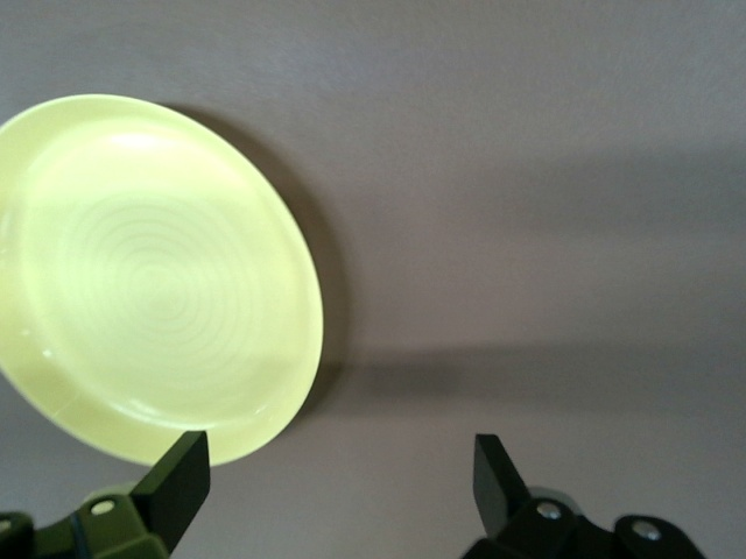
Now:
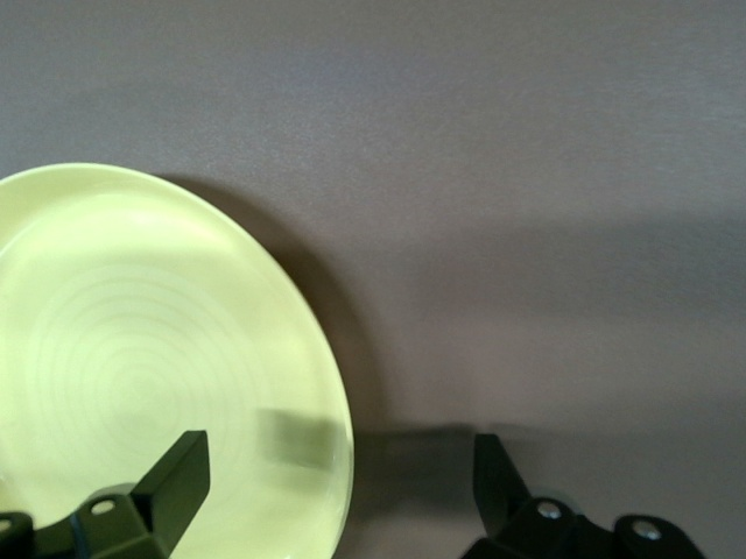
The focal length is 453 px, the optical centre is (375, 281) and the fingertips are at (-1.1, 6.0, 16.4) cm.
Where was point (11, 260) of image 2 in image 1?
[34, 180]
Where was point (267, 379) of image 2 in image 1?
[262, 295]
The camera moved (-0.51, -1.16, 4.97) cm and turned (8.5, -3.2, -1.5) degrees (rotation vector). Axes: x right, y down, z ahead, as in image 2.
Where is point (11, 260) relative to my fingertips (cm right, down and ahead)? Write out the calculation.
Same point in image 1: (34, 180)
Lens distortion: small
With the camera's turn undone = (34, 180) rotated by (-8.5, 3.2, 1.5) degrees = (81, 243)
Disparity in x = 81 - 11 = 70 px
Pixels from centre = 81 - 375 = -294 px
Depth = (focal length · move right - pixels from centre · move ahead) / disparity = (453 · (-0.51) - (-294) · 4.97) / 70 = (-231.03 - (-1461.18)) / 70 = 1230.15 / 70 = 17.6 cm
Right of the camera ≈ -14.4 cm
Down from the camera ≈ -0.8 cm
Offset = (right, down, depth) - fingertips = (-14.4, -0.8, 17.6) - (-1.1, 6.0, 16.4) = (-13.3, -6.8, 1.2) cm
Would closing now pinch that exact spot? no
